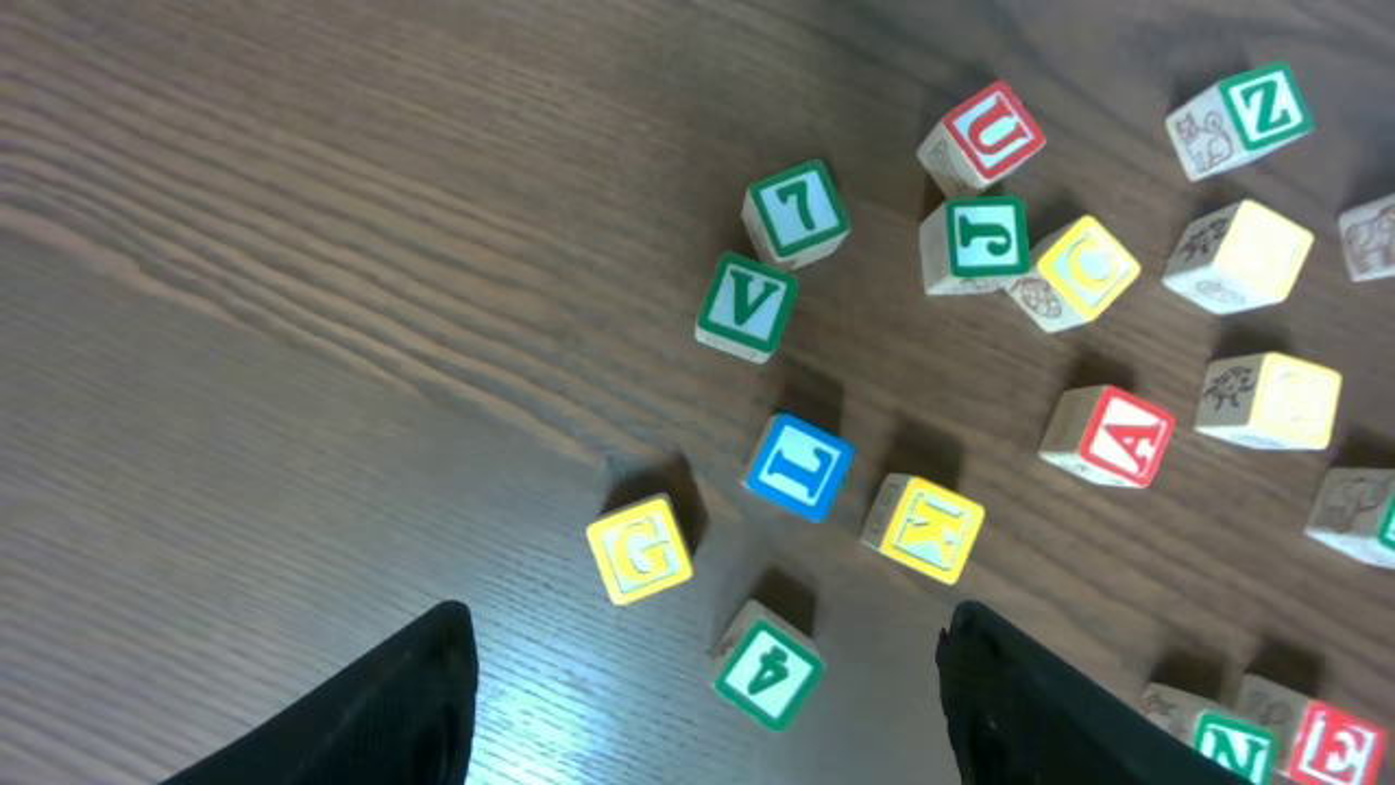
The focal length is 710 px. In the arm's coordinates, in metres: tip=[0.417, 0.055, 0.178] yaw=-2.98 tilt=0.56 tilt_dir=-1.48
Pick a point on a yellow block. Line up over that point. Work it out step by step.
Yellow block: pixel (637, 537)
Going straight down, the gripper lands at: (678, 534)
Gap right in the image ≈ -0.014 m
Gap up in the image ≈ -0.001 m
Image right, in the arm's axes = (cos(yaw), sin(yaw)) = (cos(-2.98), sin(-2.98)) = (-0.987, -0.161)
Image up, in the arm's axes = (-sin(yaw), cos(yaw)) = (0.161, -0.987)
Move = gap right · image right + gap up · image up = -0.014 · (-0.987, -0.161) + (-0.001) · (0.161, -0.987) = (0.014, 0.003) m
Target = tip + move = (0.417, 0.055) + (0.014, 0.003) = (0.431, 0.058) m
Distance to move = √(0.014² + 0.003²) = 0.014 m
Already lined up (within 0.02 m)? 0.014 < 0.02, so yes
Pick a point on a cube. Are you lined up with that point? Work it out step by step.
Cube: pixel (923, 524)
Going straight down, the gripper lands at: (678, 534)
Gap right in the image ≈ 0.087 m
Gap up in the image ≈ 0.004 m
Image right, in the arm's axes = (cos(yaw), sin(yaw)) = (cos(-2.98), sin(-2.98)) = (-0.987, -0.161)
Image up, in the arm's axes = (-sin(yaw), cos(yaw)) = (0.161, -0.987)
Move = gap right · image right + gap up · image up = 0.087 · (-0.987, -0.161) + 0.004 · (0.161, -0.987) = (-0.085, -0.018) m
Target = tip + move = (0.417, 0.055) + (-0.085, -0.018) = (0.332, 0.037) m
Distance to move = √((-0.085)² + (-0.018)²) = 0.087 m
Lined up (within 0.02 m)? 0.087 ≥ 0.02, so no
